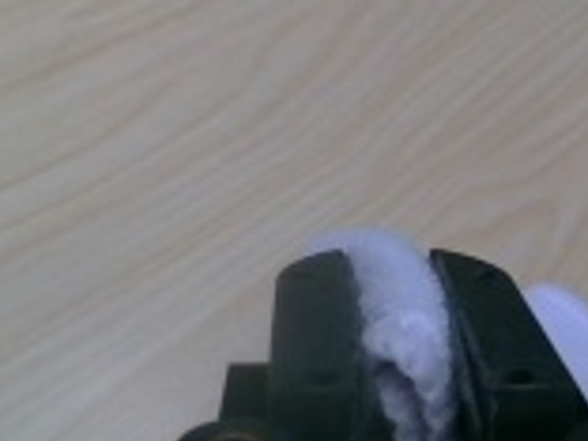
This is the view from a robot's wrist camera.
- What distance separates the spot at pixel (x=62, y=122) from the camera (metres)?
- 0.293 meters
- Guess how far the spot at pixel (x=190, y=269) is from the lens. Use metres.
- 0.269 meters
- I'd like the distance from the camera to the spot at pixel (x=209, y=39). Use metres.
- 0.343 meters
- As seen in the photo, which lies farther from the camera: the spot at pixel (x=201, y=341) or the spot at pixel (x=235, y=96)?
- the spot at pixel (x=235, y=96)
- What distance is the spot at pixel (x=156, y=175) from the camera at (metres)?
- 0.290 meters
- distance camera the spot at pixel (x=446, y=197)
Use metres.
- 0.324 meters
